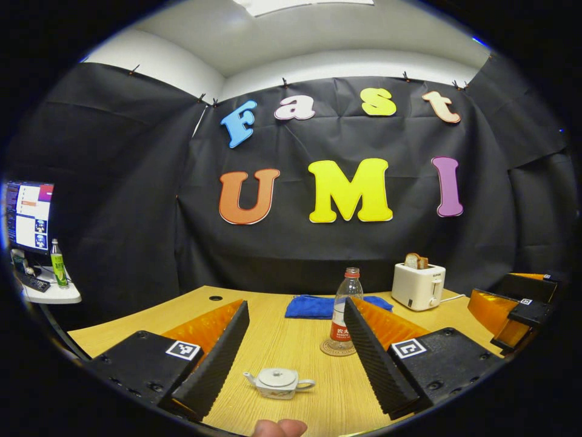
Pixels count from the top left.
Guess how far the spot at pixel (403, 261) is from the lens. Around 0.670 m
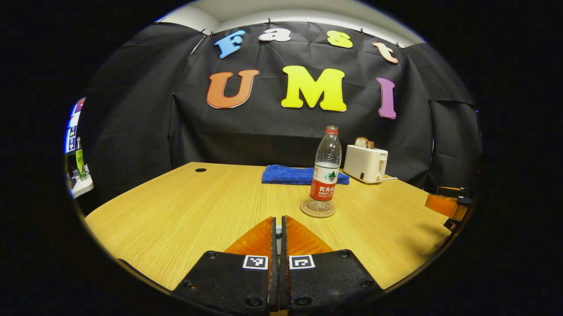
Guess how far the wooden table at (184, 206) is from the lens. Around 0.267 m
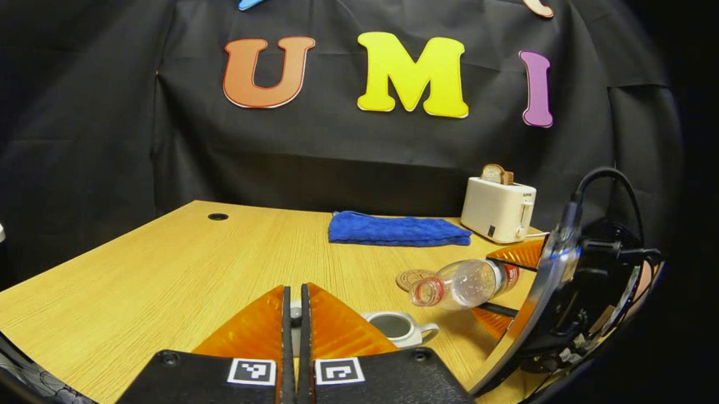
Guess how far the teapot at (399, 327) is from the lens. Around 0.221 m
